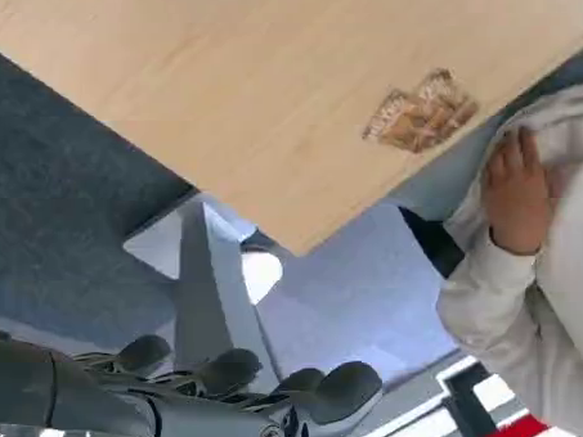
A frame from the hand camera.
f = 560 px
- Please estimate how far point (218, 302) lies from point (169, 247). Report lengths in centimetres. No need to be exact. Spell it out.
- Thirty-seven centimetres.
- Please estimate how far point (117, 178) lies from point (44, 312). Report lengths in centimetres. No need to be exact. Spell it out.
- Sixty-three centimetres.
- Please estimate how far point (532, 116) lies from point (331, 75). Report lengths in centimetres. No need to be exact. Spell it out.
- Forty-nine centimetres.
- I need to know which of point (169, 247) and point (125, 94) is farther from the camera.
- Point (169, 247).
